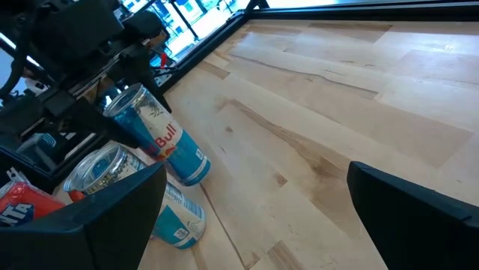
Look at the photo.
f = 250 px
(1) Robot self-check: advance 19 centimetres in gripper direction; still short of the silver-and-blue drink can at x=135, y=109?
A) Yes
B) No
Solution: B) No
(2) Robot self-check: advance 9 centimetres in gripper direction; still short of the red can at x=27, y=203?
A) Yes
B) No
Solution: A) Yes
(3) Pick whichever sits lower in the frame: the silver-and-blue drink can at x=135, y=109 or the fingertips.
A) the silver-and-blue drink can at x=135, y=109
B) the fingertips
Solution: B) the fingertips
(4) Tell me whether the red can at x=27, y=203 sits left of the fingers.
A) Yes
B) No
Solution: A) Yes
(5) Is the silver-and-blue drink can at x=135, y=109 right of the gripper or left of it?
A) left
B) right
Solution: A) left
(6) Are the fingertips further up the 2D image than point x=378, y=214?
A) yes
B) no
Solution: A) yes
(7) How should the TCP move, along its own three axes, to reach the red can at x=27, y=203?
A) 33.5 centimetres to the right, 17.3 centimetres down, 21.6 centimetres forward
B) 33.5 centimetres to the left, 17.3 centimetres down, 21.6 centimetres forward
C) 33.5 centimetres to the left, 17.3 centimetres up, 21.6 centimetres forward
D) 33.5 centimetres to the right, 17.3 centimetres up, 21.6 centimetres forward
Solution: B) 33.5 centimetres to the left, 17.3 centimetres down, 21.6 centimetres forward
